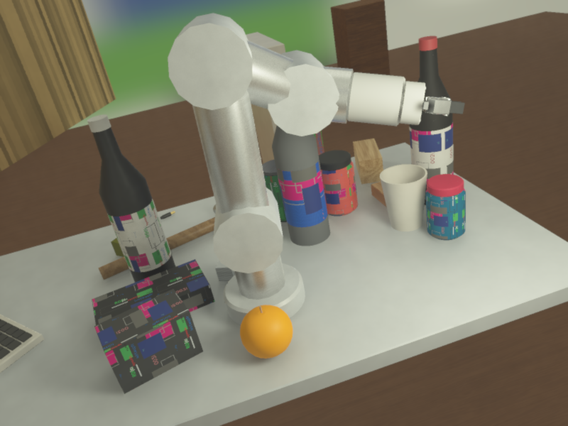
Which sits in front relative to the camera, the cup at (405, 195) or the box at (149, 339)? box
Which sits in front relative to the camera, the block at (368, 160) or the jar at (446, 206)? jar
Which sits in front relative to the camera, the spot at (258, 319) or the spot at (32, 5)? spot at (258, 319)
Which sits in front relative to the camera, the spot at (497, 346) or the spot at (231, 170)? spot at (231, 170)
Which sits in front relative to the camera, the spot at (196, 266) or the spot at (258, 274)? spot at (258, 274)
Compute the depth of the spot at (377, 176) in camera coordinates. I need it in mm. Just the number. 1050
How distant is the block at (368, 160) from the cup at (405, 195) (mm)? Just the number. 227
